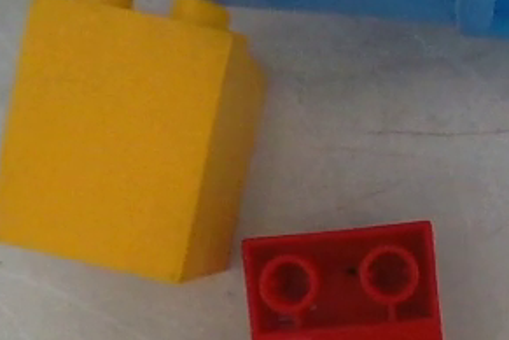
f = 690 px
the yellow brick at pixel (133, 114) physical width = 40 millimeters
Euclidean distance the yellow brick at pixel (133, 114) to the red lego at pixel (343, 304) = 44 millimeters
